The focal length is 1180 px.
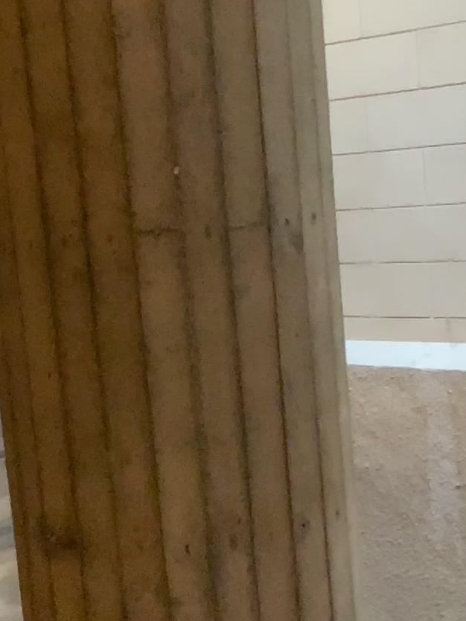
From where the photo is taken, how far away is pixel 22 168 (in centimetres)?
158

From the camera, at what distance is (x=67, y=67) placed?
1533 mm

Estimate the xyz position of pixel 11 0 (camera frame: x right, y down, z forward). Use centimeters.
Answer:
(-29, -41, 155)

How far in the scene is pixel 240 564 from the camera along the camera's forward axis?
63.9 inches

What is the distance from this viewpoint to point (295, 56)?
159cm

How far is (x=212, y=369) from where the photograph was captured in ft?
5.18

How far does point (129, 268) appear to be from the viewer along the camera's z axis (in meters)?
1.55

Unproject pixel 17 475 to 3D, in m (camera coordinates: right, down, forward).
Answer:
(-0.32, 0.24, 1.73)

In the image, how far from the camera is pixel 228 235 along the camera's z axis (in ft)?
5.15

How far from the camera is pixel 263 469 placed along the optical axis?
163cm

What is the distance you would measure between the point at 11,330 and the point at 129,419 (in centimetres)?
23

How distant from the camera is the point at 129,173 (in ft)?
5.03

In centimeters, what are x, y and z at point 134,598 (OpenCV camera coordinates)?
(-14, 39, 161)
